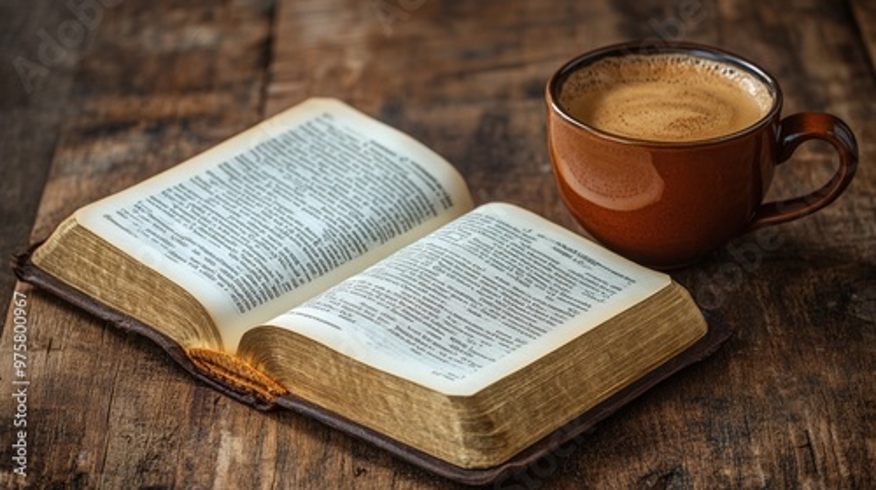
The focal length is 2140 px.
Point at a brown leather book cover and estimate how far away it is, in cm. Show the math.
Position in the image: (360, 429)
Edges: (18, 277), (706, 356)
Apparent span = √((706 − 18)² + (356 − 277)²) = 693 px
Physical span ≈ 24.4 cm
Depth = focal length × physical span / apparent span = 2140 × 24.4 / 693 = 75.3 cm
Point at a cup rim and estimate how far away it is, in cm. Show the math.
Position in the image: (661, 49)
Edges: (547, 83), (780, 90)
Apparent span = √((780 − 547)² + (90 − 83)²) = 233 px
Physical span ≈ 9.1 cm
Depth = focal length × physical span / apparent span = 2140 × 9.1 / 233 = 83.6 cm
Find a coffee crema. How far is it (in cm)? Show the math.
Position in the image: (664, 97)
Edges: (559, 93), (773, 100)
Apparent span = √((773 − 559)² + (100 − 93)²) = 214 px
Physical span ≈ 8.5 cm
Depth = focal length × physical span / apparent span = 2140 × 8.5 / 214 = 85.0 cm
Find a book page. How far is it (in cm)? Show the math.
Position in the image: (473, 301)
Edges: (270, 322), (666, 277)
Apparent span = √((666 − 270)² + (322 − 277)²) = 399 px
Physical span ≈ 14.4 cm
Depth = focal length × physical span / apparent span = 2140 × 14.4 / 399 = 77.2 cm
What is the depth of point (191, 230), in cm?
82.0
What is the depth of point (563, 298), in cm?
77.5
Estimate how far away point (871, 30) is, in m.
1.045
